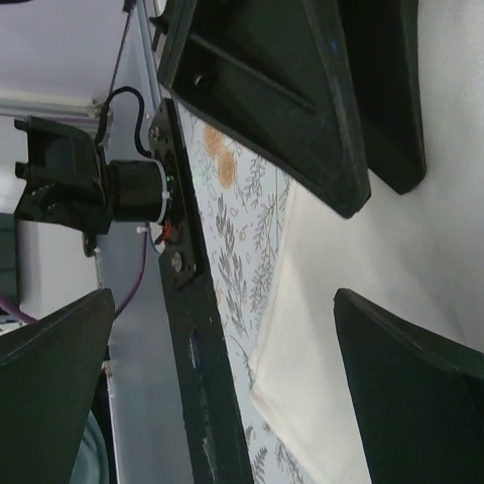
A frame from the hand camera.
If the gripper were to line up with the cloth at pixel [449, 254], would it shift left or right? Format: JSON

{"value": "right"}

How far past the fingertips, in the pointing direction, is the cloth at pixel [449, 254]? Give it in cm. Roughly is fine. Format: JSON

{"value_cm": 1}

